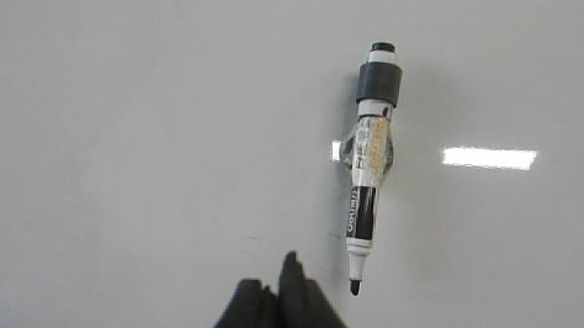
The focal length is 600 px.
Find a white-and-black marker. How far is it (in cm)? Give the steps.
Location: (369, 143)
Edges: (351, 292), (378, 43)
Size in pixels = √((378 - 351)² + (292 - 43)²) = 250 px
True size ≈ 14.0 cm
Depth = focal length · true size / size in pixels = 600 · 14.0 / 250 = 33.6 cm
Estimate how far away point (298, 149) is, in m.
0.356
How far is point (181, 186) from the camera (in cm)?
35.7
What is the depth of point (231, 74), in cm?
36.1
